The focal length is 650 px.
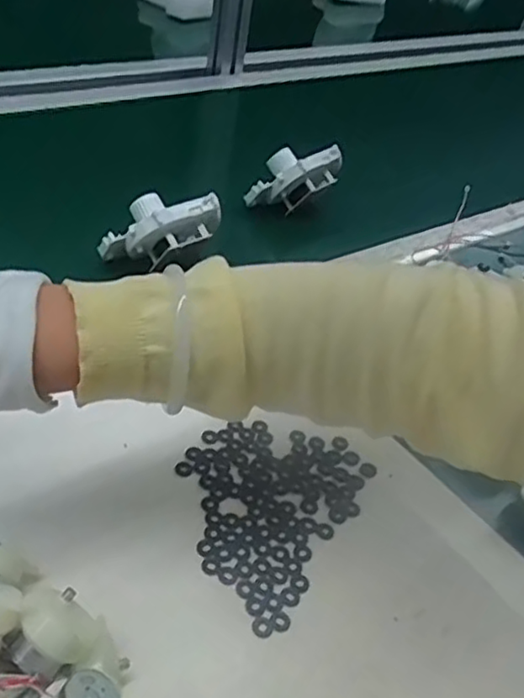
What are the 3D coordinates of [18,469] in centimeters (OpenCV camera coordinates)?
(-14.8, 7.3, 38.4)

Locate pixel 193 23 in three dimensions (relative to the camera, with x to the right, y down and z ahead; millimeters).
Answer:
(-113, -528, 1058)

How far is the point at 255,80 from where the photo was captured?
95.4 cm

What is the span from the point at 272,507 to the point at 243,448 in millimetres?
47

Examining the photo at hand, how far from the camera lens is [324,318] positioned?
0.991 ft

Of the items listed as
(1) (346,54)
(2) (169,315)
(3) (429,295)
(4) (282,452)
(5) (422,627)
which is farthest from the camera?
(1) (346,54)

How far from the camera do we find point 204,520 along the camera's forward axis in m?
0.377

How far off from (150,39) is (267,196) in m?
0.714

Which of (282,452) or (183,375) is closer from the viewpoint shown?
(183,375)

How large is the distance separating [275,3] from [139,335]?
51.06 inches

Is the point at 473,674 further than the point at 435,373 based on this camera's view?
Yes

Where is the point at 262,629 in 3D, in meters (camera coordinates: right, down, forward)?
(0.000, 0.146, 0.334)

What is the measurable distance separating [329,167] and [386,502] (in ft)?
1.282

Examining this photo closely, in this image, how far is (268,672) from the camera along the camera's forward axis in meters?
0.319

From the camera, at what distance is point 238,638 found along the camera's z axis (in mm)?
330

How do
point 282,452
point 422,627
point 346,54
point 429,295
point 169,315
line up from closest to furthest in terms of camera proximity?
point 169,315, point 429,295, point 422,627, point 282,452, point 346,54

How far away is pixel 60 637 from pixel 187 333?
138 mm

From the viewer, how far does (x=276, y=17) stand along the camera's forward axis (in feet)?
4.545

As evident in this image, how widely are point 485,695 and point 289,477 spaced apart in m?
0.156

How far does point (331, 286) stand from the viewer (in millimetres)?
304

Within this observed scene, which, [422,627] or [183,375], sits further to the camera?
[422,627]

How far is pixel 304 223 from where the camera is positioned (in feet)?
2.206

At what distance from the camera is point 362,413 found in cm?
32.0
